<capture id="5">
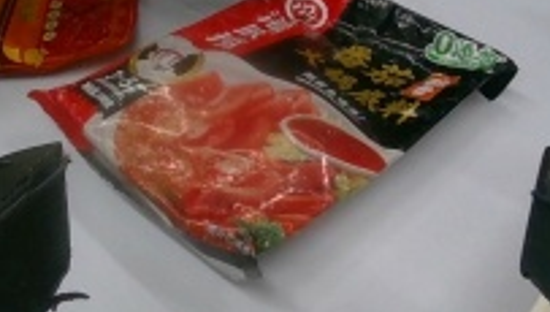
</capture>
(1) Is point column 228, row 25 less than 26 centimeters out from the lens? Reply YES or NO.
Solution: NO
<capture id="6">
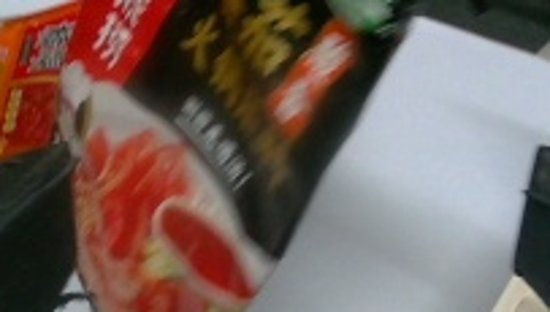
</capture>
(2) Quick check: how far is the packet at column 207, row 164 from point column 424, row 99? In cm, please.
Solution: Approximately 28.9 centimeters.
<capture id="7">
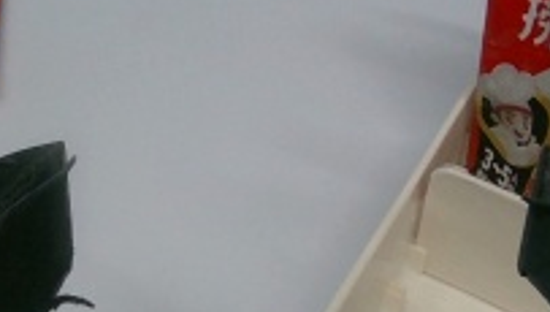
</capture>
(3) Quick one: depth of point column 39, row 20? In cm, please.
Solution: Maybe 41.2 centimeters.
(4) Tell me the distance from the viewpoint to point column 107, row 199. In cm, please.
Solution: Point column 107, row 199 sits about 28.6 centimeters away.
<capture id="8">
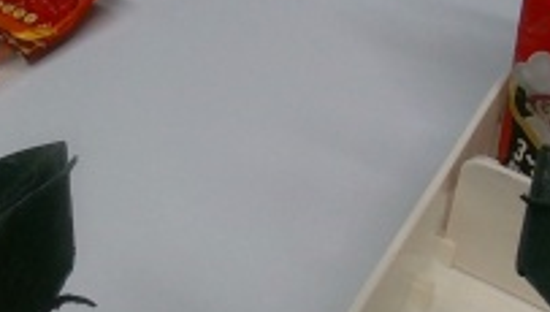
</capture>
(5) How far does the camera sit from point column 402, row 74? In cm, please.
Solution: The camera is 34.6 centimeters from point column 402, row 74.
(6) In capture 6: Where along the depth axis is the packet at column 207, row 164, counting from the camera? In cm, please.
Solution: Estimated at 18.7 centimeters.
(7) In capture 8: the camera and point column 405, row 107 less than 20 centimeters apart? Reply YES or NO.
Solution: NO
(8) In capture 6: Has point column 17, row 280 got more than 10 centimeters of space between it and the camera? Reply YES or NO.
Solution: NO
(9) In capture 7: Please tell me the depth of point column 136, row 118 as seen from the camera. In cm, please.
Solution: It's about 33.2 centimeters away.
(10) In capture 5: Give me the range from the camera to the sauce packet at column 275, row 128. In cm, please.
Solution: The depth is 27.9 centimeters.
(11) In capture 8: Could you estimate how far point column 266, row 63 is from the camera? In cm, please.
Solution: It's roughly 35.7 centimeters from the lens.
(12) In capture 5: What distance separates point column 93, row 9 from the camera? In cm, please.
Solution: 38.3 centimeters from the camera.
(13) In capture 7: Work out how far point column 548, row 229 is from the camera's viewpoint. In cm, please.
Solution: 9.0 centimeters.
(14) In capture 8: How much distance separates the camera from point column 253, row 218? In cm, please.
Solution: I'd say 27.0 centimeters.
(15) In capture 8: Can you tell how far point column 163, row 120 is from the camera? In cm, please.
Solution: Depth: 32.0 centimeters.
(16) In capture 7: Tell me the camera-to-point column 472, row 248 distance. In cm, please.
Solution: 22.6 centimeters or so.
